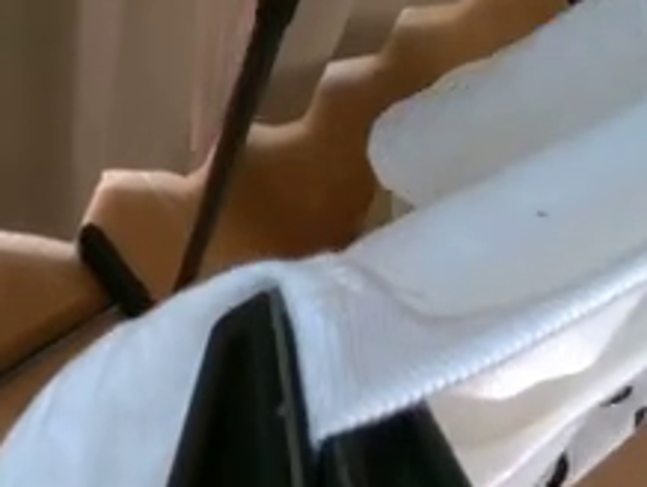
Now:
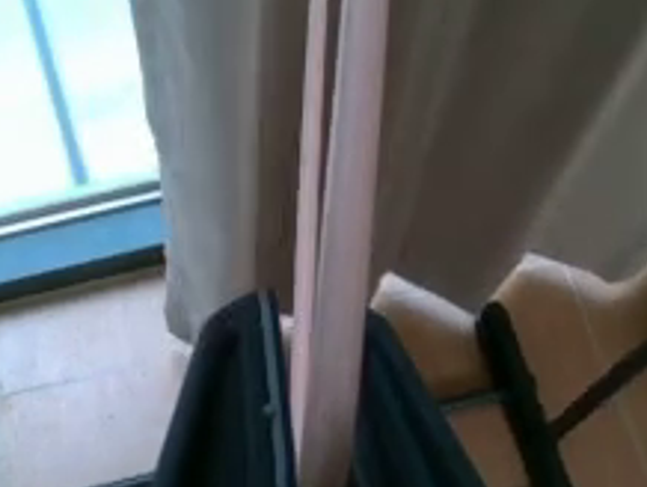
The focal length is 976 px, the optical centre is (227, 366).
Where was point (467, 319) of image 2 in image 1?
[69, 248]
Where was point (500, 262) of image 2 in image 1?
[73, 188]
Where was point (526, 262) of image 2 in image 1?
[106, 180]
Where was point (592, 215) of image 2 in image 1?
[140, 123]
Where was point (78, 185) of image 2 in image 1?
out of view
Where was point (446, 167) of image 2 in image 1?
out of view
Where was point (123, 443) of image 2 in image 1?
out of view
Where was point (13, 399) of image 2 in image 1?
out of view
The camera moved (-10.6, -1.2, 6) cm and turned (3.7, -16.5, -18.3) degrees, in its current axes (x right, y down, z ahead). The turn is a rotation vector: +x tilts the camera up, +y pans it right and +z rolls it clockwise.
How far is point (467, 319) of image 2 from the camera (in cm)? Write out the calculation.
Match in image 1: (69, 248)
Lens distortion: small
Without the rotation = (69, 248) rotated by (-3.7, 16.5, 18.3) degrees = (382, 312)
Disparity in x = 382 − 467 = -85 px
Pixels from centre = 382 − 227 = 155 px
Depth = (focal length × move right − pixels from centre × move ahead) / disparity = (976 × (-10.6) − 155 × 6) / (-85) = (-10345.6 − 930) / (-85) = -11275.6 / (-85) = 132.7 cm
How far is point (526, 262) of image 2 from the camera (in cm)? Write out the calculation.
Match in image 1: (106, 180)
Lens distortion: small
Without the rotation = (106, 180) rotated by (-3.7, 16.5, 18.3) degrees = (439, 258)
Disparity in x = 439 − 526 = -87 px
Pixels from centre = 439 − 227 = 212 px
Depth = (focal length × move right − pixels from centre × move ahead) / disparity = (976 × (-10.6) − 212 × 6) / (-87) = (-10345.6 − 1272) / (-87) = -11617.6 / (-87) = 133.5 cm
